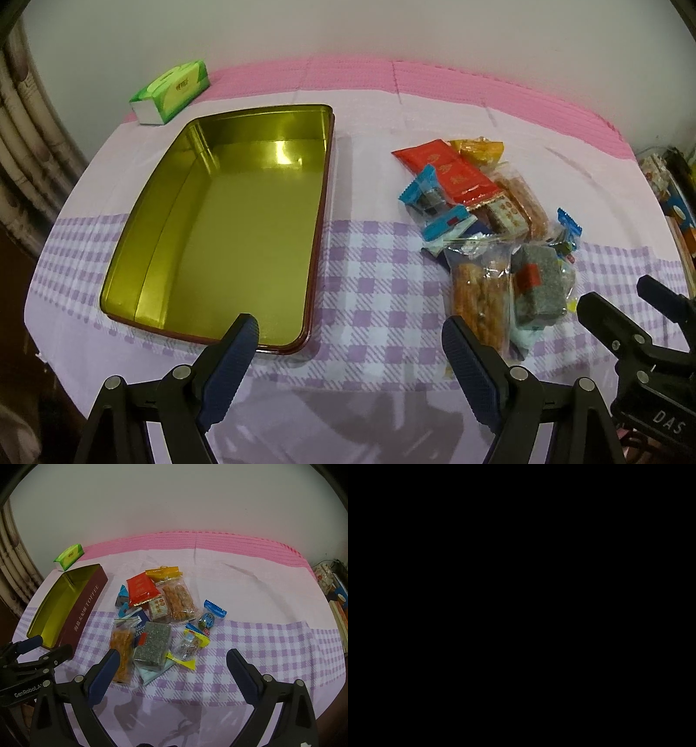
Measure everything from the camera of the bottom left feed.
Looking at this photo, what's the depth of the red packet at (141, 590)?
~25.5 cm
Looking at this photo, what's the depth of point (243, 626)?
~21.6 cm
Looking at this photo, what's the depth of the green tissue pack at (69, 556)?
~41.8 cm
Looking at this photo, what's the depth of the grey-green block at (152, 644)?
~17.0 cm
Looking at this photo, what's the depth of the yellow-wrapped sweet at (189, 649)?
~18.7 cm
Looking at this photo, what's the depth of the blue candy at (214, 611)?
~22.5 cm
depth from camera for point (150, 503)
~34.3 cm
